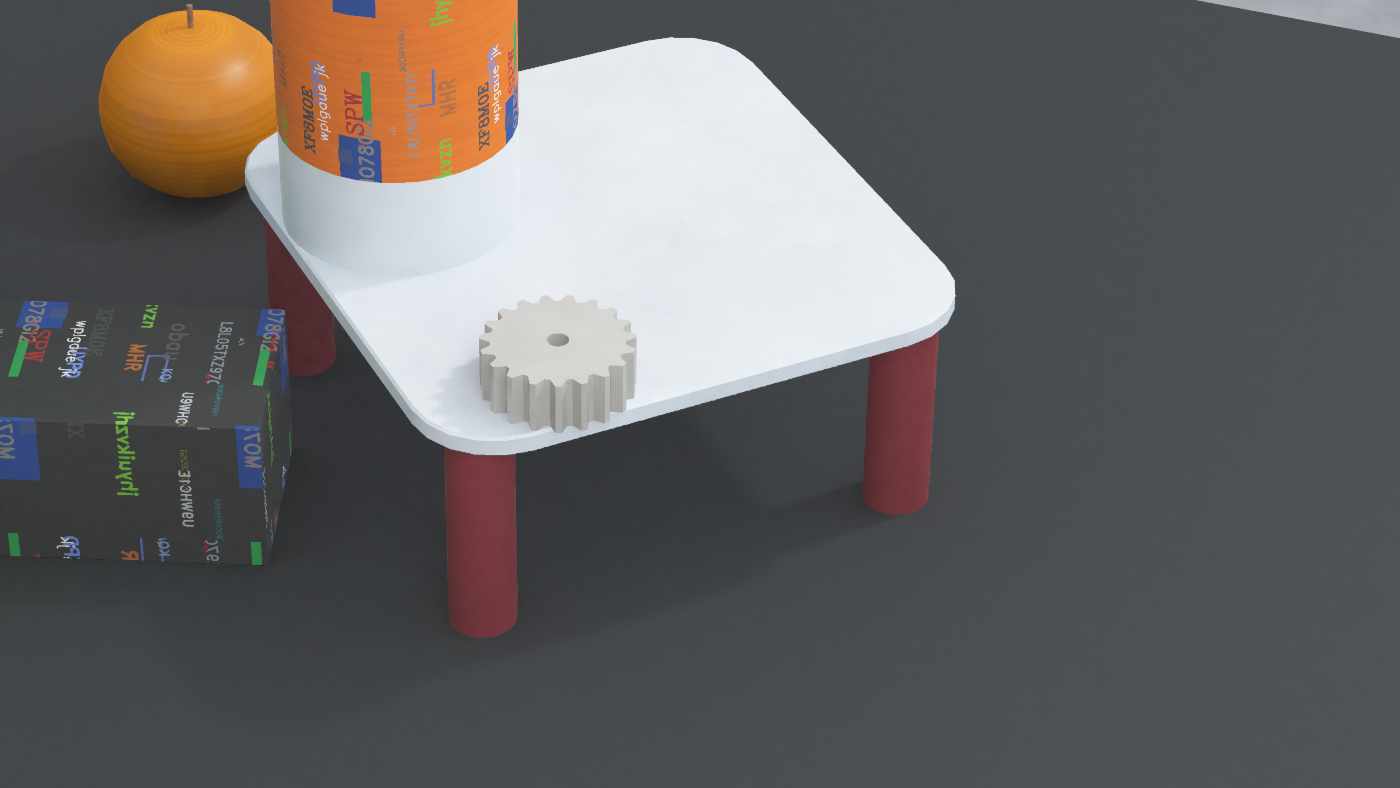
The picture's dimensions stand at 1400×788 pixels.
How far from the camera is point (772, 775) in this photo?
133.7cm

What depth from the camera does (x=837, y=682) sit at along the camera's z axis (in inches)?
54.22

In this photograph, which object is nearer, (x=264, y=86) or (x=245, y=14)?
(x=264, y=86)

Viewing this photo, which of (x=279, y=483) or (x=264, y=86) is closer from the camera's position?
(x=279, y=483)

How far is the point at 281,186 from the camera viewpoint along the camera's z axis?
1.429 meters

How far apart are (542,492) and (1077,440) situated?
20.7 cm

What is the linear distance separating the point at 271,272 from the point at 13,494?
14.7cm

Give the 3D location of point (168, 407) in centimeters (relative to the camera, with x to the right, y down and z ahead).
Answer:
(-19.0, 0.5, 139.6)

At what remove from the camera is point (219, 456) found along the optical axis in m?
1.395

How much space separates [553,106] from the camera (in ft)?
4.945

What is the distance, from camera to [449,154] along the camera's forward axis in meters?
1.388

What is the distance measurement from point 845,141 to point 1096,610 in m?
0.323

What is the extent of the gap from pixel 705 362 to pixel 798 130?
0.515ft

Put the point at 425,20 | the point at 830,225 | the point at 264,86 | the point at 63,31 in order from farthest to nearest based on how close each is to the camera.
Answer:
the point at 63,31
the point at 264,86
the point at 830,225
the point at 425,20

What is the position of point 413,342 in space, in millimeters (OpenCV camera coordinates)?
(-101, -18, 1379)

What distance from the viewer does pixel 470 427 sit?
1.339 metres

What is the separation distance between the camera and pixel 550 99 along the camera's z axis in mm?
1511
